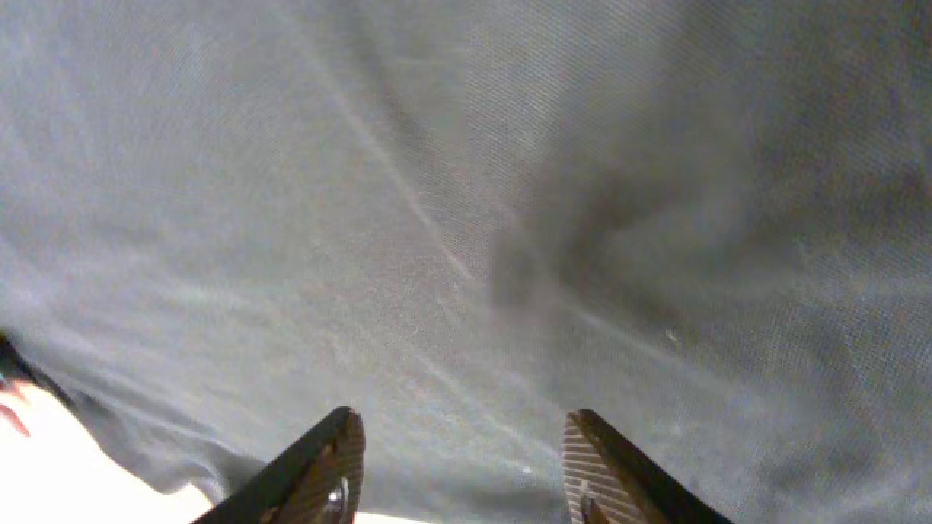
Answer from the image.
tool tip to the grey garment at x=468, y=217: 6cm
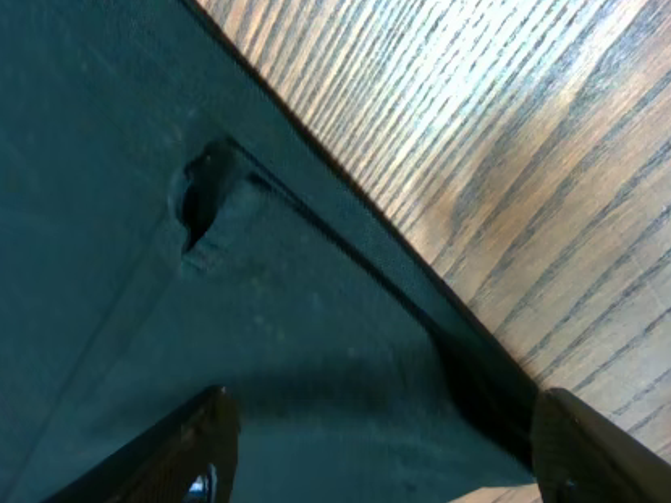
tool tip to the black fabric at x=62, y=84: 17cm
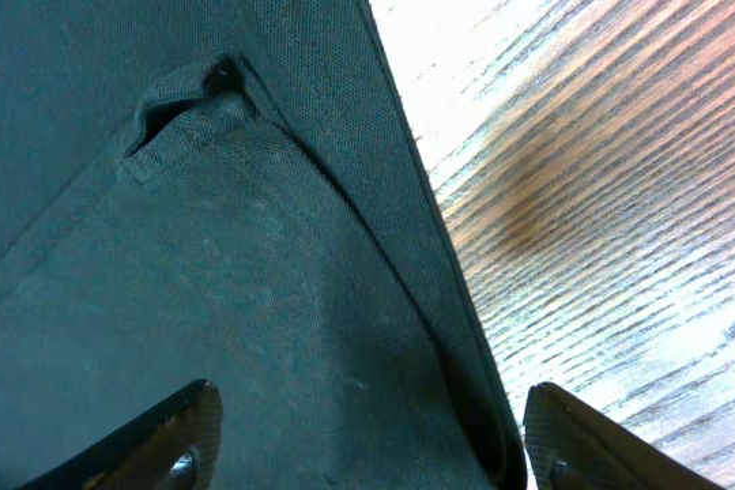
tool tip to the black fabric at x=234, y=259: 8cm
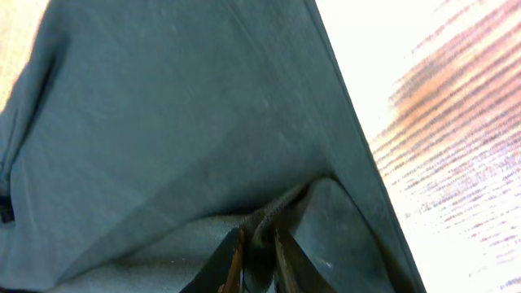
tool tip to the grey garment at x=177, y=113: 11cm
